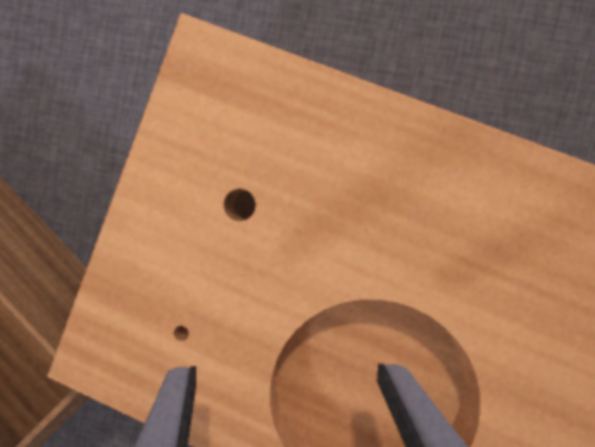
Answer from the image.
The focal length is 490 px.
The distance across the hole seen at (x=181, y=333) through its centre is 0.4 centimeters.
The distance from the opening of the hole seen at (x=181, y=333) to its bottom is 0.6 centimeters.
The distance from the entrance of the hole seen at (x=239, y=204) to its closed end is 1.7 centimeters.
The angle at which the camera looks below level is 87°.
